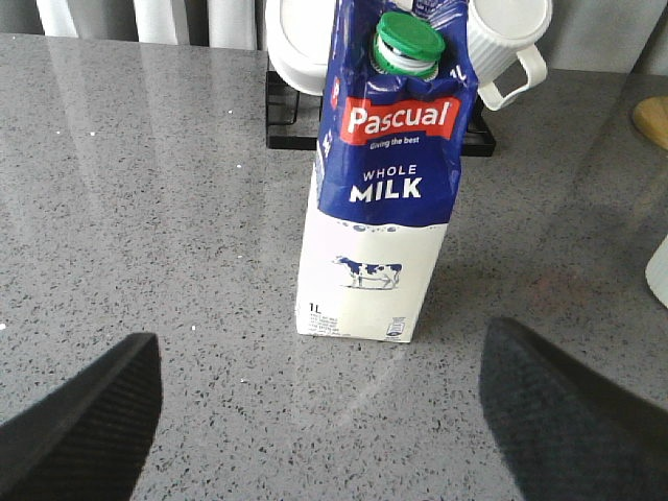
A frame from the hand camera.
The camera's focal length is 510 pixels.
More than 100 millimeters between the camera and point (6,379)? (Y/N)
Y
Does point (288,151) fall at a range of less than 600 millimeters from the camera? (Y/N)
Y
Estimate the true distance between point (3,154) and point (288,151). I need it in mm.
approximately 239 millimeters
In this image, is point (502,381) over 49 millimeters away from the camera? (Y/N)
Y
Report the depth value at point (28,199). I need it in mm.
approximately 394 millimeters
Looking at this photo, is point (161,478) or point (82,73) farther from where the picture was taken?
point (82,73)
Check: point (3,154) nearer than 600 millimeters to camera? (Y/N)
Y
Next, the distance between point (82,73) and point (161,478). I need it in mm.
approximately 442 millimeters
